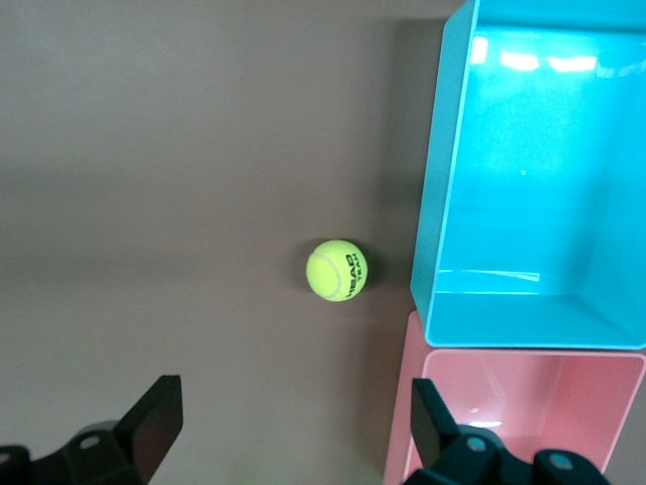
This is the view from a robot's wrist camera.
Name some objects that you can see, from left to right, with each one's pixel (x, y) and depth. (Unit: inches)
1. yellow tennis ball: [337, 270], 15.8 in
2. blue plastic bin: [532, 230], 18.0 in
3. pink plastic bin: [580, 402], 19.2 in

